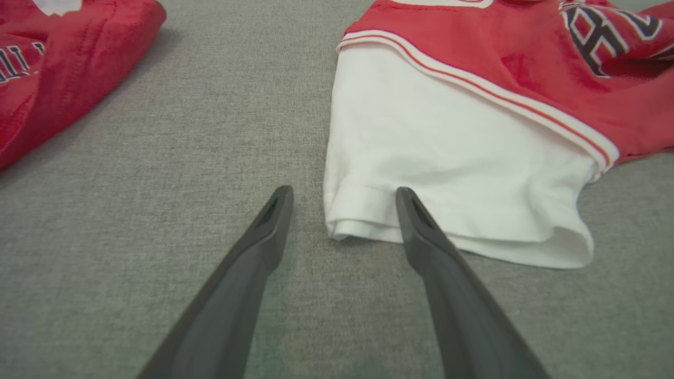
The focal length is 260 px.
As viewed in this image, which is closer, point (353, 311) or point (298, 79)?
point (353, 311)

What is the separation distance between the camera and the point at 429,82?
0.141 metres

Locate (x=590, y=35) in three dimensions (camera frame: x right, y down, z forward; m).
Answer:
(0.154, -0.089, 0.147)

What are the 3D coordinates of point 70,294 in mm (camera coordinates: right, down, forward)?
(-98, 42, 89)

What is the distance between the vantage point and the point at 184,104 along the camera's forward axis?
0.138 meters

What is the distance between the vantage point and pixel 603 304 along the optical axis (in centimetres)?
9.2

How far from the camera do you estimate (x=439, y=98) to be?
134mm

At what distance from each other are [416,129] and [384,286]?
74 millimetres

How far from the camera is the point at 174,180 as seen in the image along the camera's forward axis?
0.371 ft

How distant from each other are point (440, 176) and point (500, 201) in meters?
0.027

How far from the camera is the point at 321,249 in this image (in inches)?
3.93

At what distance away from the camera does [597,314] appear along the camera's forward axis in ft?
0.298

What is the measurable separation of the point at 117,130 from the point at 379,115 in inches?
5.24

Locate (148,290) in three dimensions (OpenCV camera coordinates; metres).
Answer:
(-0.068, 0.040, 0.091)

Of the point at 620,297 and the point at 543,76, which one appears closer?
the point at 620,297

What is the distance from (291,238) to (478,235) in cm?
7.3

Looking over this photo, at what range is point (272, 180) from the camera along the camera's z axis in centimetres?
11.4

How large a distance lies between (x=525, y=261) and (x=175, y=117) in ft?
0.572

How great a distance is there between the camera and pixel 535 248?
0.323 feet

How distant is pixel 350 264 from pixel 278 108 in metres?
0.089
